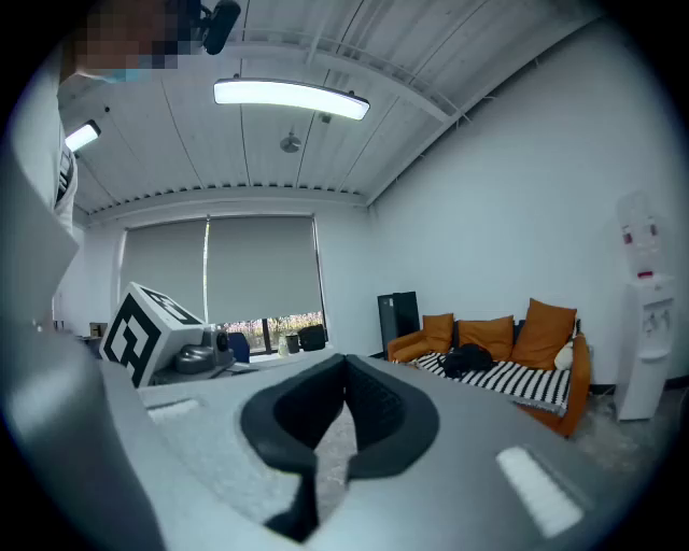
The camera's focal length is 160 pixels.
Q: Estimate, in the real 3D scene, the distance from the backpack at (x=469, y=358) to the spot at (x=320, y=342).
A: 5.9 ft
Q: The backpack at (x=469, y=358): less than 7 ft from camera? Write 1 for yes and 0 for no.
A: 1
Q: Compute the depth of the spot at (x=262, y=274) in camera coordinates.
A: 7.2 ft
